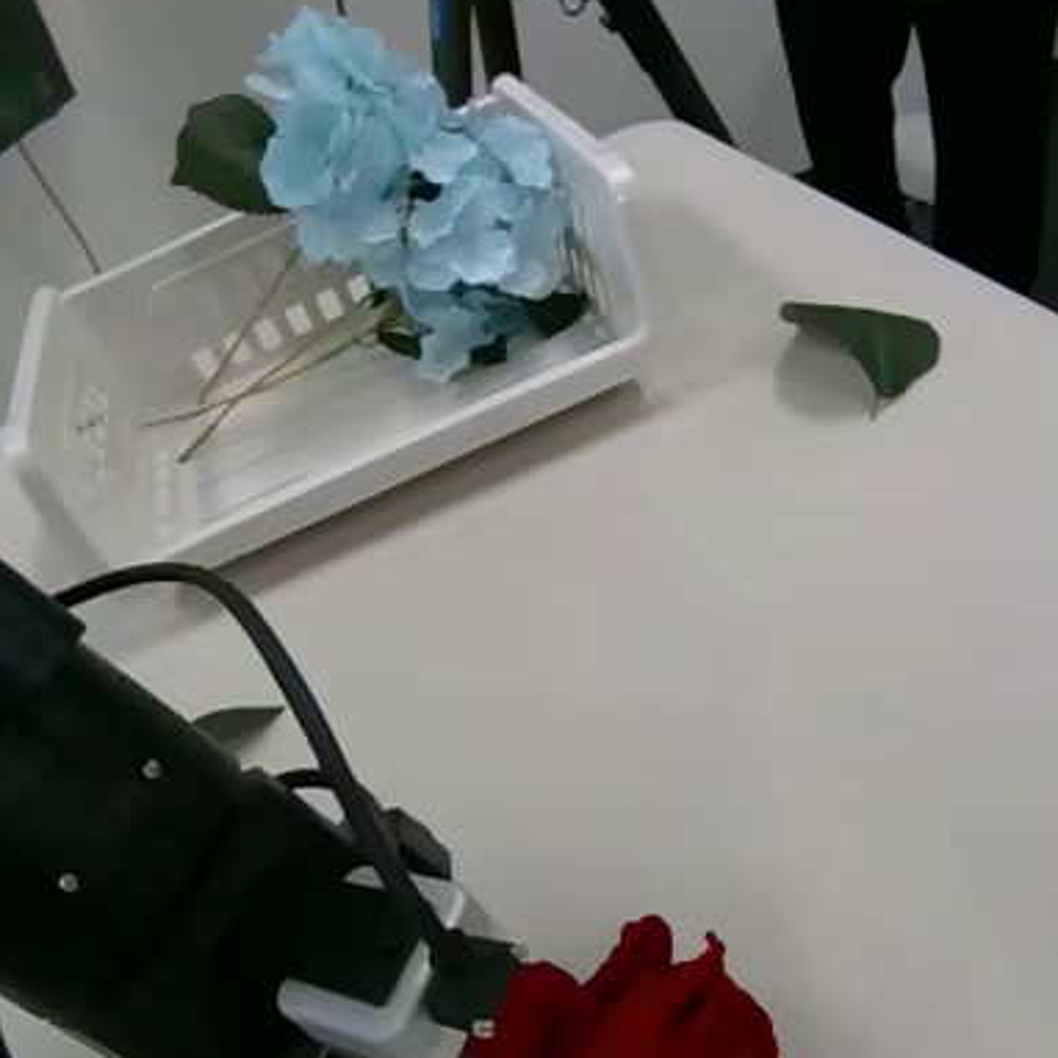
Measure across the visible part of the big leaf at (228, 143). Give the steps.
Physical size ~ 6.4 cm
Opposite edges: (228, 95), (228, 209)
Size in pixels = 209 - 95 = 114 px
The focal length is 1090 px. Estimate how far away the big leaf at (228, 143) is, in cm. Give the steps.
Depth = focal length * physical size / size in pixels = 1090 * 6.4 / 114 = 61.2 cm
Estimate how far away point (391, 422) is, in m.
0.686
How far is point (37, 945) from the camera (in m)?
0.262
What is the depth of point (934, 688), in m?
0.422
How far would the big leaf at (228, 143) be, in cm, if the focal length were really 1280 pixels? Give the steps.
Depth = focal length * physical size / size in pixels = 1280 * 6.4 / 114 = 71.9 cm
